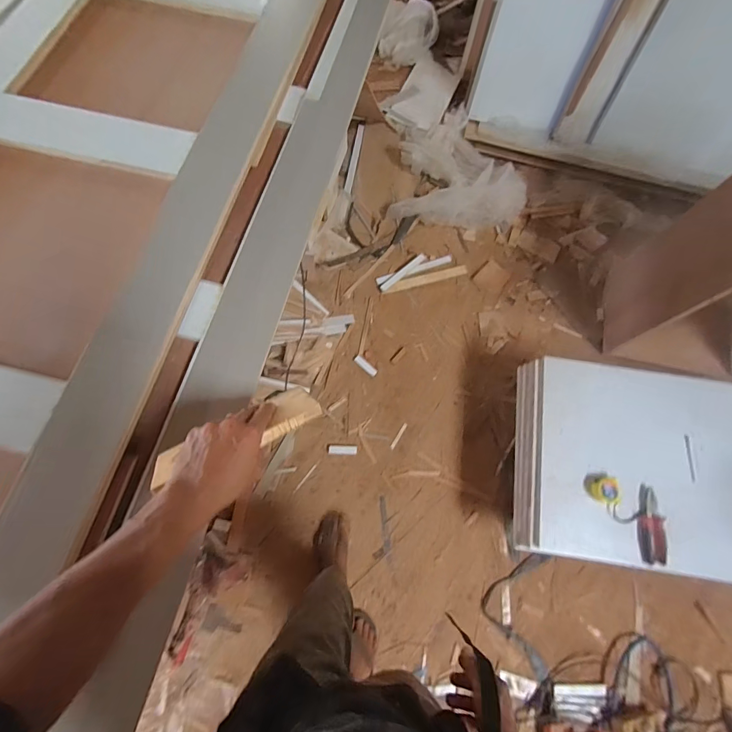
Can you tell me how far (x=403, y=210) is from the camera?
5.332 feet

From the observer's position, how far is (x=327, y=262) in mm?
1503

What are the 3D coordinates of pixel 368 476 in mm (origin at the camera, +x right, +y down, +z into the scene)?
(8, 389, 1295)

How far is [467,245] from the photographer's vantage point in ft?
5.172

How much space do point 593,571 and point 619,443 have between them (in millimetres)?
463

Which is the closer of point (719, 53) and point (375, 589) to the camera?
point (375, 589)

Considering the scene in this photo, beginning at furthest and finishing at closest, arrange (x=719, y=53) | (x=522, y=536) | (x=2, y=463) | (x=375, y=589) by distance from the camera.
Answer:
(x=719, y=53), (x=375, y=589), (x=522, y=536), (x=2, y=463)

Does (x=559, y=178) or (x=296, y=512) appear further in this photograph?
(x=559, y=178)

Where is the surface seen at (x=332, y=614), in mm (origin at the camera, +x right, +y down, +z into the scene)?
(-63, 470, 695)

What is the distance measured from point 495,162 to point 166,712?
226.5 cm

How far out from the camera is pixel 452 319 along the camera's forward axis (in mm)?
1502

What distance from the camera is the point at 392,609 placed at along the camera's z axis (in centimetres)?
116.1

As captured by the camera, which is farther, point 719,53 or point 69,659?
point 719,53

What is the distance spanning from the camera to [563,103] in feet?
5.321

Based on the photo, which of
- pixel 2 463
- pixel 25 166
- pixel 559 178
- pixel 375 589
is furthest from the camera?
pixel 559 178

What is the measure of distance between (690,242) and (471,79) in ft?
4.085

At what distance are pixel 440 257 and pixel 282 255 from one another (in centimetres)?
106.5

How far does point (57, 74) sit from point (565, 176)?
190.4 centimetres

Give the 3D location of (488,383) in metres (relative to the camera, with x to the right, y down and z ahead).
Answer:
(0.468, 0.065, 1.403)

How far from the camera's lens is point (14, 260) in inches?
24.62

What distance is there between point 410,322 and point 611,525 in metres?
0.925

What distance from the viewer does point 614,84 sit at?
5.027 feet

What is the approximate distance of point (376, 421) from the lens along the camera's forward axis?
1.359 metres
